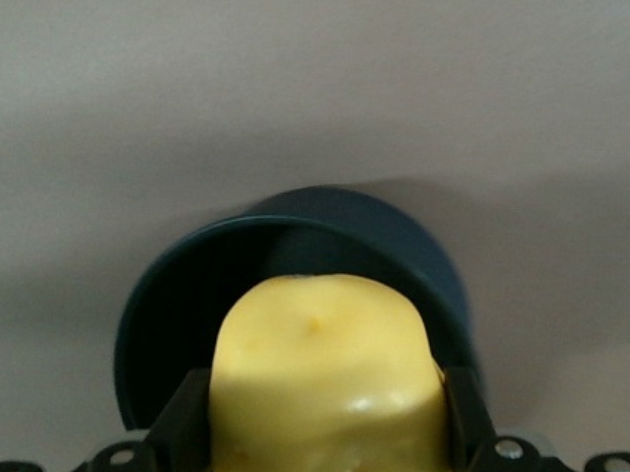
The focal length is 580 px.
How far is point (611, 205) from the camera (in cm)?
29.6
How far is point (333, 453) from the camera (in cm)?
12.7
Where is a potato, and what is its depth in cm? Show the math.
Position in the image: (330, 404)
Opposite edges: (209, 406), (445, 406)
Size in pixels = 445 - 209 = 236 px
Real size ≈ 5.6 cm
Depth = focal length * real size / size in pixels = 580 * 5.6 / 236 = 13.8 cm
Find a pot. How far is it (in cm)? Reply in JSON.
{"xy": [179, 299], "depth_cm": 30.6}
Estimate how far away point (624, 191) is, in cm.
29.4
